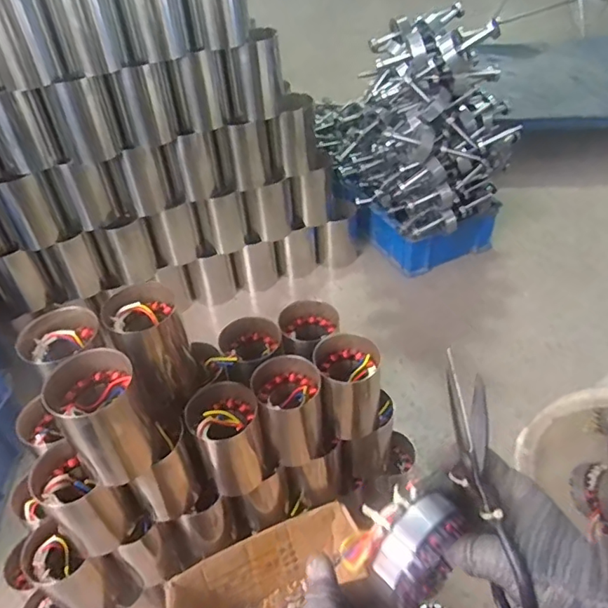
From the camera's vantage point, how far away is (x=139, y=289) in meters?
0.67

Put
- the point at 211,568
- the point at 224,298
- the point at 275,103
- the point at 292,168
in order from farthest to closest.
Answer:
the point at 224,298 > the point at 292,168 > the point at 275,103 > the point at 211,568

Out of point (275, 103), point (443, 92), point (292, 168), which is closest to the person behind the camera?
point (443, 92)

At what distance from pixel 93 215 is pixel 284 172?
466 millimetres

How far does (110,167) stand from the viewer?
3.688 ft

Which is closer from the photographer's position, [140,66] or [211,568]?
[211,568]

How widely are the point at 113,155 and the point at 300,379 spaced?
0.68m

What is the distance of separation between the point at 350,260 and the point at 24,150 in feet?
2.87

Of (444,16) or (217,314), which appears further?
(217,314)

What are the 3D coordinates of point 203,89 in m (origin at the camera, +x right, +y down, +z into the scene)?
(-0.215, -0.460, 1.105)

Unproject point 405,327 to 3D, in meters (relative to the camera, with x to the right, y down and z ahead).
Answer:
(0.250, 0.056, 1.307)

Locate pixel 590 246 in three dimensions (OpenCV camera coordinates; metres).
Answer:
(0.856, -0.174, 1.599)

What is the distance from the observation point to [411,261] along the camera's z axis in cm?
147.4

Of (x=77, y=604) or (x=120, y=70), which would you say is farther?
(x=120, y=70)

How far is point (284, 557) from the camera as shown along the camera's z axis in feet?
2.76

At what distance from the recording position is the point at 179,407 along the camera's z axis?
0.71m

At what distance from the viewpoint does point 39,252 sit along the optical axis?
1.17 m

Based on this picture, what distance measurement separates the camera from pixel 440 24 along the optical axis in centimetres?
119.5

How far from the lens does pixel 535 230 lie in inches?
65.00

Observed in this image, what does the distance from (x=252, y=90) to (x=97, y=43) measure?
33.1 centimetres

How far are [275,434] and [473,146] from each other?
79.1 centimetres

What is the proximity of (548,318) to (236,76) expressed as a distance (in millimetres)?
925

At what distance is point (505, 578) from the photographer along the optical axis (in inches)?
14.78
